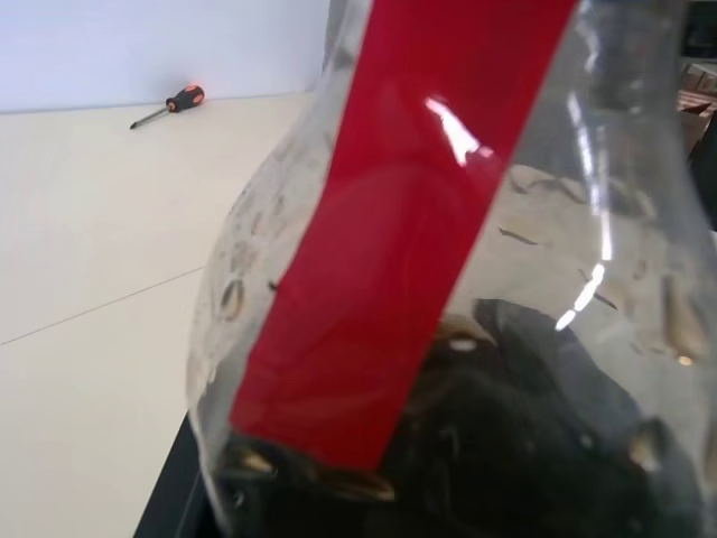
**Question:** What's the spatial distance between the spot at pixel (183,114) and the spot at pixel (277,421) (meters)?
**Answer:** 0.679 meters

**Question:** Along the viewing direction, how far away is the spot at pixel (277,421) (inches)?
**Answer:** 3.1 inches

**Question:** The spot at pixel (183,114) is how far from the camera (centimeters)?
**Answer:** 65.5 centimeters

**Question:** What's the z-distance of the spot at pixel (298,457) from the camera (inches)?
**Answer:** 2.8 inches

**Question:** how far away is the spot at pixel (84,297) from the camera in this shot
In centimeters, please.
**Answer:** 29.4 centimeters

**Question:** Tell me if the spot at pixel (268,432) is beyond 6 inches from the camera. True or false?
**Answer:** False

